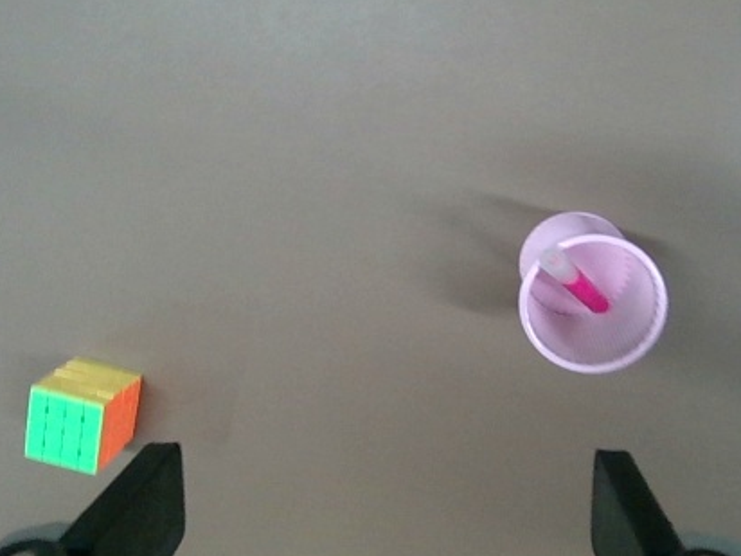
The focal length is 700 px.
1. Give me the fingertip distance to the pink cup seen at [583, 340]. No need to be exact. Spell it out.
thirteen inches
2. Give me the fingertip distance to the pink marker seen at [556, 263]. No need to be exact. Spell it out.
eleven inches
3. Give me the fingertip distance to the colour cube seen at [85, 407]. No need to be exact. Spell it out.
seventeen inches
